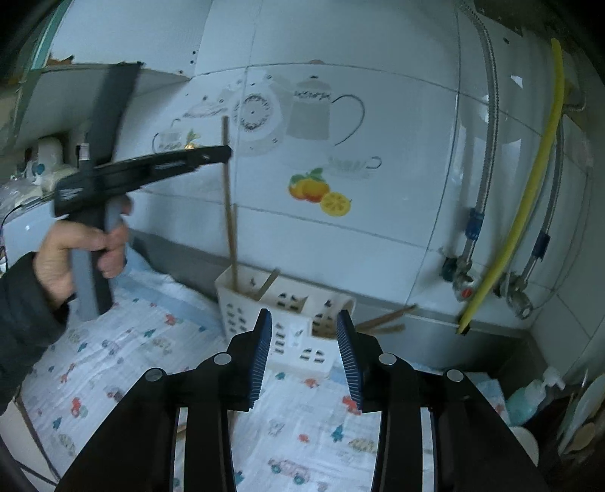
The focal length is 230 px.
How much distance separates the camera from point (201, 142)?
359 millimetres

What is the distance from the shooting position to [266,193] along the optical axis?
36.6 cm

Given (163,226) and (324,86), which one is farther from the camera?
(163,226)

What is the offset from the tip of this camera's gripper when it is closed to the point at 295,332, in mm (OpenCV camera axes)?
(-9, 64, 171)

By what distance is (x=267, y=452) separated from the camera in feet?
0.73

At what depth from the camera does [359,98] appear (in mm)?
265

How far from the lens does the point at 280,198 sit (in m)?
0.36

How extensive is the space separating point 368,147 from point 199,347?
42.8 cm

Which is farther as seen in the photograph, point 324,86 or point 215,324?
point 215,324

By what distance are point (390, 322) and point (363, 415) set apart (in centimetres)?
16.3

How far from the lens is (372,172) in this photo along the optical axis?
0.31 m

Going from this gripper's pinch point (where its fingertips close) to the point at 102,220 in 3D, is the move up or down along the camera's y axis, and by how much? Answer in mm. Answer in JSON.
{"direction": "up", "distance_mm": 66}

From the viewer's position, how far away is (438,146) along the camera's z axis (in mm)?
259

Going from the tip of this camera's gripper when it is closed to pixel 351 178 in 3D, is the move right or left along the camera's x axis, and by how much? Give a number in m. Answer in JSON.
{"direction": "right", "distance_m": 0.071}

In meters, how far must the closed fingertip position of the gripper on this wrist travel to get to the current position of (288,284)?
0.22

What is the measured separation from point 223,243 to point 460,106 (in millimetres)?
473

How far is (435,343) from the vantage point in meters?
0.35

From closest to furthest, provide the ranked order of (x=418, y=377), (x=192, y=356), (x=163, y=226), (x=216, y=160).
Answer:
(x=418, y=377), (x=216, y=160), (x=192, y=356), (x=163, y=226)

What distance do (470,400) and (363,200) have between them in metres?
0.31

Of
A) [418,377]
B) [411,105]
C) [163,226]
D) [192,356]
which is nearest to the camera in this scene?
[418,377]

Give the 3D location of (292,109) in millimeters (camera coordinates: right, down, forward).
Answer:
(-14, -221, 298)

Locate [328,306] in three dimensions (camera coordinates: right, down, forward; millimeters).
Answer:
(40, 73, 342)

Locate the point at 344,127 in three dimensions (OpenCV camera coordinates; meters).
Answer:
(0.061, -0.184, 0.290)

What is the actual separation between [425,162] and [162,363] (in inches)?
20.44

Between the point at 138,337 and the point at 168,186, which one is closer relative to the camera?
the point at 138,337

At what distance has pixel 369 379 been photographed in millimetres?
70

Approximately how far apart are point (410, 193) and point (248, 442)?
41.3 centimetres
